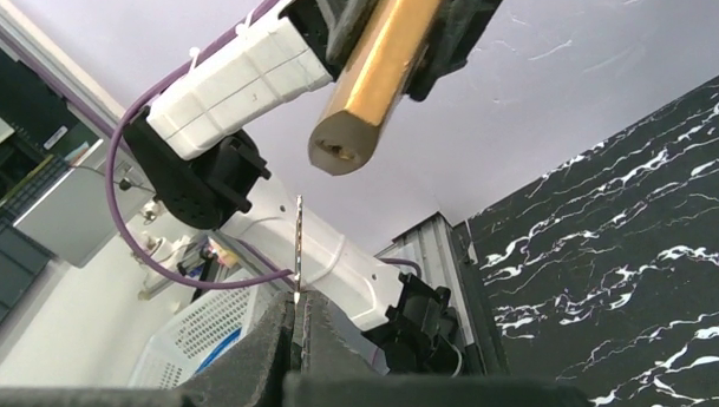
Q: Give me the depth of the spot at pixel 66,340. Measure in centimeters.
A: 214.5 cm
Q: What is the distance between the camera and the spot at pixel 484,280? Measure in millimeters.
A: 706 mm
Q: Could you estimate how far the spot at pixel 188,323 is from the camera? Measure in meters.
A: 1.040 m
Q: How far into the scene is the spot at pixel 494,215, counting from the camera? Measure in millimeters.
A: 798 mm
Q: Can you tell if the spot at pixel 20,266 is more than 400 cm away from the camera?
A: no
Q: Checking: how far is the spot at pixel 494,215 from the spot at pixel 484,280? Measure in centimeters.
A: 13.1 cm
